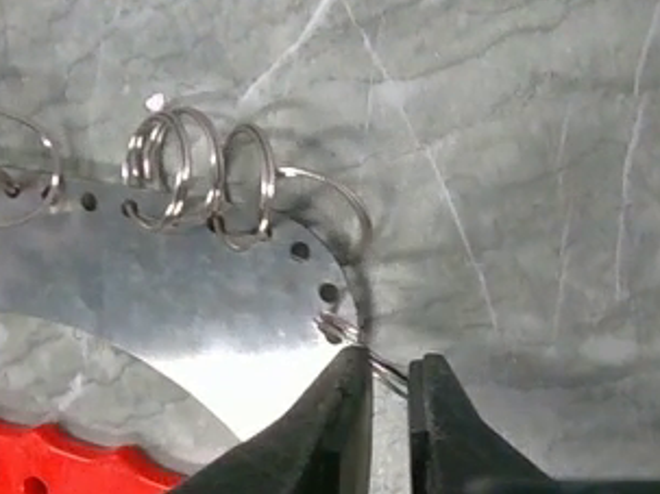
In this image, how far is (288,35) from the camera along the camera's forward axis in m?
0.16

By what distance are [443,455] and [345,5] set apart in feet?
0.30

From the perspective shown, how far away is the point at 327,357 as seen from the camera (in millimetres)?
173

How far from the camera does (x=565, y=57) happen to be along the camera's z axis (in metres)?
0.14

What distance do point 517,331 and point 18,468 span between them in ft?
0.41

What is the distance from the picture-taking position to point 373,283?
0.542 ft

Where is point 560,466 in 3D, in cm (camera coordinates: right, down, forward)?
(4.3, 4.1, 15.7)

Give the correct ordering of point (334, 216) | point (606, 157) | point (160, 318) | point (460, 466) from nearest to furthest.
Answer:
1. point (460, 466)
2. point (606, 157)
3. point (334, 216)
4. point (160, 318)

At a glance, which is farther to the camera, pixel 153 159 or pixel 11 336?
pixel 11 336

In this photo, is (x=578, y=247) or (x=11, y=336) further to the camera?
(x=11, y=336)

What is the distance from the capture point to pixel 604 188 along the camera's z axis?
14.4 centimetres

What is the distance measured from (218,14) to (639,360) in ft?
0.33

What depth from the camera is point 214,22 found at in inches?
6.64

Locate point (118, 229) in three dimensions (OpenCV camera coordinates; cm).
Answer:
(-4.4, -0.4, 18.8)

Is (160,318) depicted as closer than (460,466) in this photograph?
No

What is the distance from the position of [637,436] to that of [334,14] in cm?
9.5

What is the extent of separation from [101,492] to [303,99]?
10.1cm

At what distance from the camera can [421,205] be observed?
0.16 metres

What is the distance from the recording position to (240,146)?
172 millimetres

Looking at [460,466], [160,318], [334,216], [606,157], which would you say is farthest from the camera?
[160,318]

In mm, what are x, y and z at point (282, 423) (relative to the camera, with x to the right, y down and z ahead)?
(-6, 22, 108)

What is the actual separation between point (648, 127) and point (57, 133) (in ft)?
0.40

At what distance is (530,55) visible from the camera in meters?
0.14
